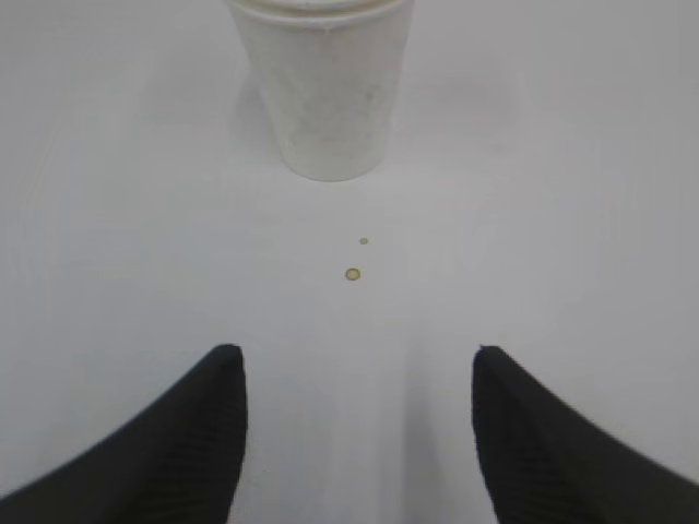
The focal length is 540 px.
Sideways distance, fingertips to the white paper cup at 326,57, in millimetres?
left by 12 millimetres
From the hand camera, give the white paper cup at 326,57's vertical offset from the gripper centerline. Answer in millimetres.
up by 66 millimetres
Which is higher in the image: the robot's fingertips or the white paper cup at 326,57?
the white paper cup at 326,57
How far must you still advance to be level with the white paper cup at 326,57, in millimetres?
102 millimetres
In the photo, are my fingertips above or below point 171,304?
below
